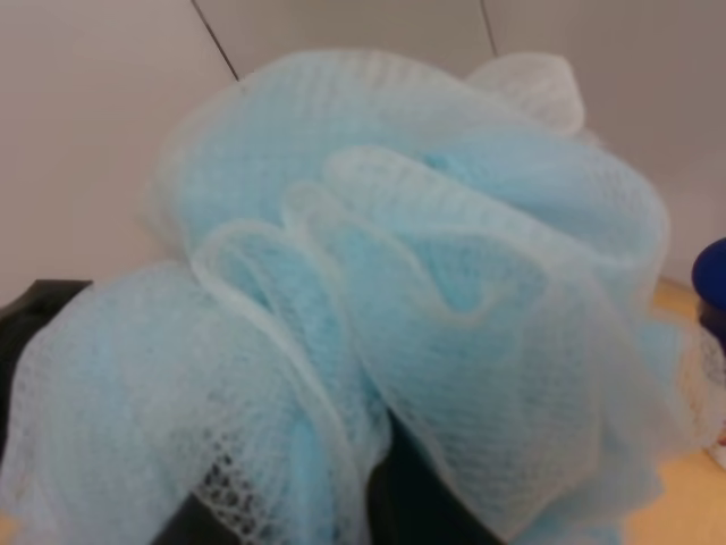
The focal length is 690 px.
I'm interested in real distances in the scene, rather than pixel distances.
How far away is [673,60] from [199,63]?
474mm

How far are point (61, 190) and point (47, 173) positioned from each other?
23mm

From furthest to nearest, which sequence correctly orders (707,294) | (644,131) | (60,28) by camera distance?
1. (60,28)
2. (644,131)
3. (707,294)

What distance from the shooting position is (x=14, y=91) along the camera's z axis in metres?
0.59

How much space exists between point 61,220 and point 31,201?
0.04 metres

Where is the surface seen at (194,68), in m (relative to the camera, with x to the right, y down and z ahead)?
(-0.180, -0.224, 0.720)

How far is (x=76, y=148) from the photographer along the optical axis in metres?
0.66

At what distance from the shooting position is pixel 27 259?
26.19 inches

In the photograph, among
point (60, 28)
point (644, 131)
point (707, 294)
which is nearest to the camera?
point (707, 294)

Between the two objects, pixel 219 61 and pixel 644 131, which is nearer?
pixel 644 131

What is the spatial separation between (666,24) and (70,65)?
1.603ft

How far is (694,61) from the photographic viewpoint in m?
0.42

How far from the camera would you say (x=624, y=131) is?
19.29 inches

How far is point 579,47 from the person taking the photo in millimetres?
456

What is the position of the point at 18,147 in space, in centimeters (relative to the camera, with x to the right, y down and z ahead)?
(-30.7, -12.2, 61.4)

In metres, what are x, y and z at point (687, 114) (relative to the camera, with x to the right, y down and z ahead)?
(0.203, -0.111, 0.450)

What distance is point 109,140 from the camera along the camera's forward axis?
0.68 meters

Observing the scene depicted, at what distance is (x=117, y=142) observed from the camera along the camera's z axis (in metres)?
0.69

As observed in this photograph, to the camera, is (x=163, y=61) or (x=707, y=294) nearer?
(x=707, y=294)

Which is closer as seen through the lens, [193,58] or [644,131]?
[644,131]

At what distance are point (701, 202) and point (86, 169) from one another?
0.54 metres

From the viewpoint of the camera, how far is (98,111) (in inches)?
25.90

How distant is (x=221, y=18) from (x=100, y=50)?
12.4 cm
